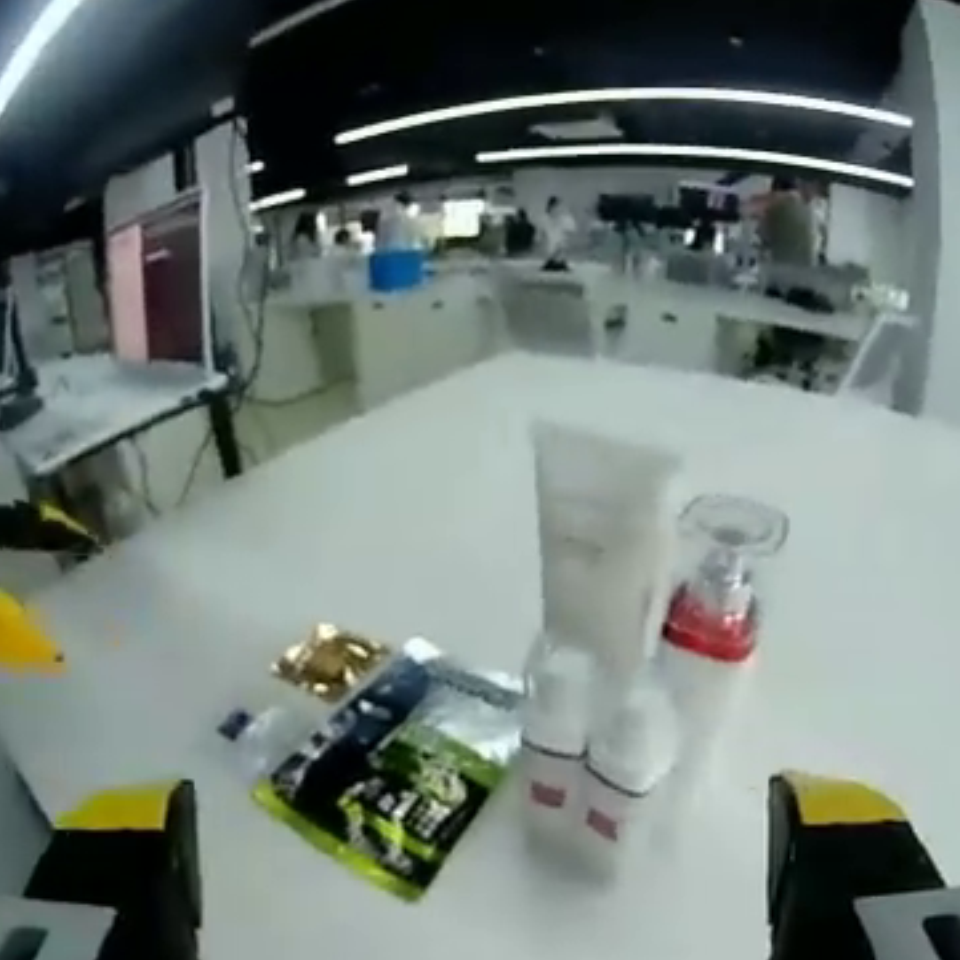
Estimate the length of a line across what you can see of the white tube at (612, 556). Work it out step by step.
Physical span ≈ 5.1 cm
Edge pixels: (542, 550), (666, 562)
Span in pixels = √((666 − 542)² + (562 − 550)²) = 125 px
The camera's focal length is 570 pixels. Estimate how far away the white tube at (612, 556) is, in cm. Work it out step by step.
Distance from the camera = focal length × physical span / span in pixels = 570 × 5.1 / 125 = 23.3 cm
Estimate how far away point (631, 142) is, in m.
3.914
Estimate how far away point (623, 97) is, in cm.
350.4
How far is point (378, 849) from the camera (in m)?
0.248
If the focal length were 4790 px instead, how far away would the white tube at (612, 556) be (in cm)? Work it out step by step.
Distance from the camera = focal length × physical span / span in pixels = 4790 × 5.1 / 125 = 195.4 cm
